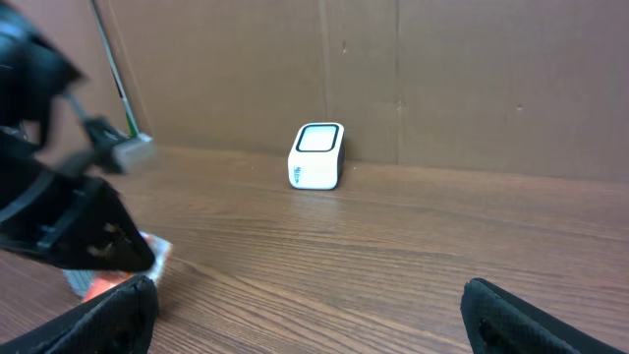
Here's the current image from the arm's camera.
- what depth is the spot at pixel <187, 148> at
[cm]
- 88.4 centimetres
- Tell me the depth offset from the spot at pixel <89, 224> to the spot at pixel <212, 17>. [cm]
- 45.0 centimetres
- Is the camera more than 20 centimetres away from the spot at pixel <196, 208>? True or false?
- true
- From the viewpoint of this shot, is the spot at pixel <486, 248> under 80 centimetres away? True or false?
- true
